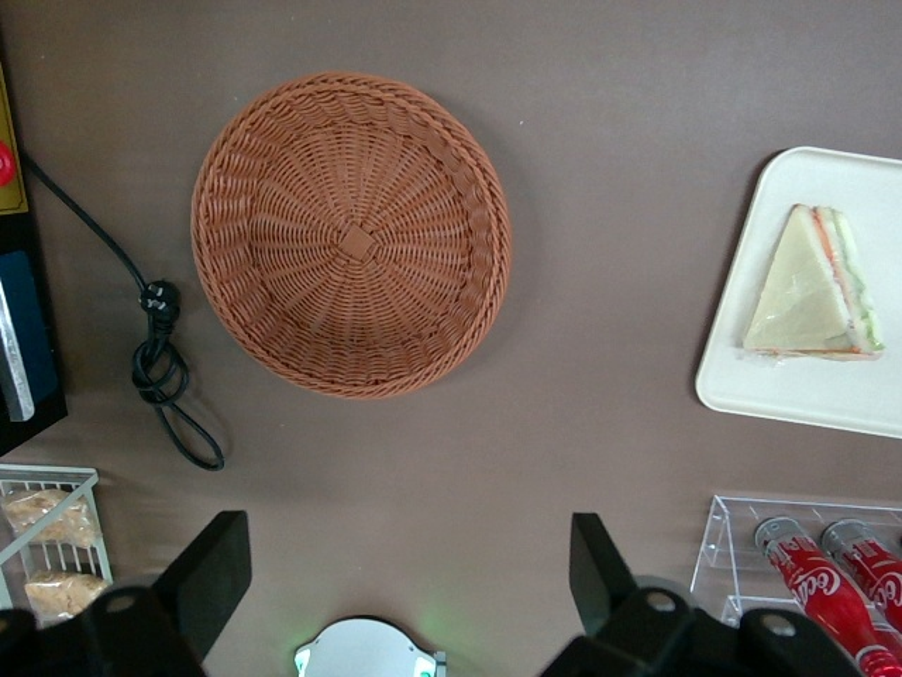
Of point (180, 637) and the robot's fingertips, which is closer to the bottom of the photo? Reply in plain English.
Point (180, 637) is closer to the bottom edge than the robot's fingertips.
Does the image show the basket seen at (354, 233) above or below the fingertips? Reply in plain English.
The basket seen at (354, 233) appears above the fingertips in the image.
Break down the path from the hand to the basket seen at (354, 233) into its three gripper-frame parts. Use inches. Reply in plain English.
3.2 in to the left, 3.9 in up and 15.0 in forward in the hand's frame.
